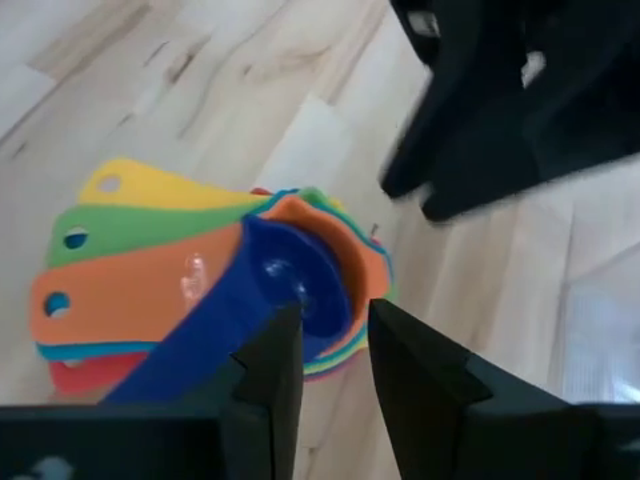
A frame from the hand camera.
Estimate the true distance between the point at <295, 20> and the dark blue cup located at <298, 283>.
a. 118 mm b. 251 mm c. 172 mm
b
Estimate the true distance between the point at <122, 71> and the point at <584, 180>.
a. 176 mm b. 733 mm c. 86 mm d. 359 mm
d
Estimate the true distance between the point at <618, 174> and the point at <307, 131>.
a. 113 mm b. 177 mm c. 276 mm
c
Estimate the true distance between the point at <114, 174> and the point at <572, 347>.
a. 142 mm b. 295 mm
b
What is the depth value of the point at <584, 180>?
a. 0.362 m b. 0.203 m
a
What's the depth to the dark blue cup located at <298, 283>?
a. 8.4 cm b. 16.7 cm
b
